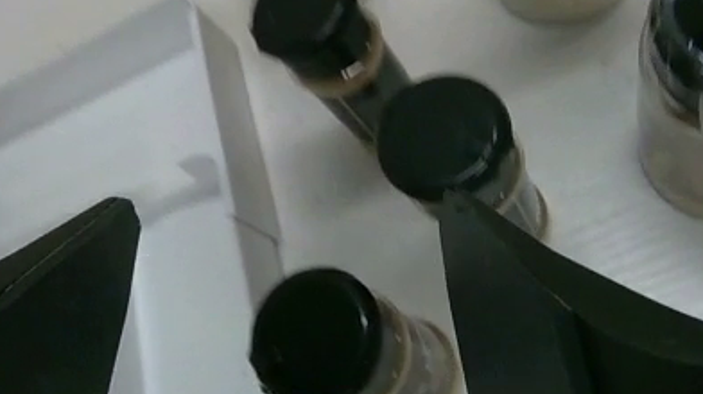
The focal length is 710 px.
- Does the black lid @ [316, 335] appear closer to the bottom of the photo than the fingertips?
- yes
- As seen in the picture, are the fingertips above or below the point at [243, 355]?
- above
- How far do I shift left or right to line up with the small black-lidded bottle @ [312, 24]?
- right 0.3 in
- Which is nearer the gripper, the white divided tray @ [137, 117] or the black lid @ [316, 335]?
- the black lid
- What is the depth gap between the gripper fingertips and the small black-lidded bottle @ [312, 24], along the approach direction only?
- 4.0 in
